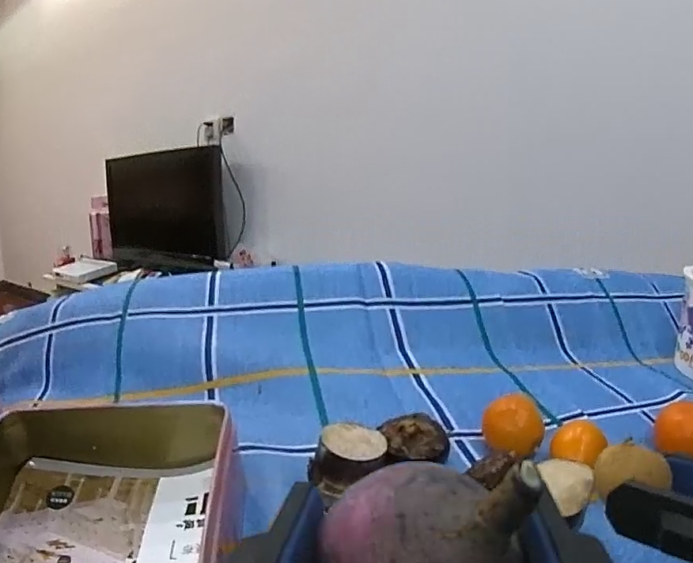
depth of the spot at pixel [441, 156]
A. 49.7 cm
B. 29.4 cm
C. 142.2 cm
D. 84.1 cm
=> C
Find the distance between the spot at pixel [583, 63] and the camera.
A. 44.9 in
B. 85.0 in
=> A
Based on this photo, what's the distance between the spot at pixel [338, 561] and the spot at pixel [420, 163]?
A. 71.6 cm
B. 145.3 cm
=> B
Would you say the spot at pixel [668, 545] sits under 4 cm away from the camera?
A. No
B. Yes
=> A
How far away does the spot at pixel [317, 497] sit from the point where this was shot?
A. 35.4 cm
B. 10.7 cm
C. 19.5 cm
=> B
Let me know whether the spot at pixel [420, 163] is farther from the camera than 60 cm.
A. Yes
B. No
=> A
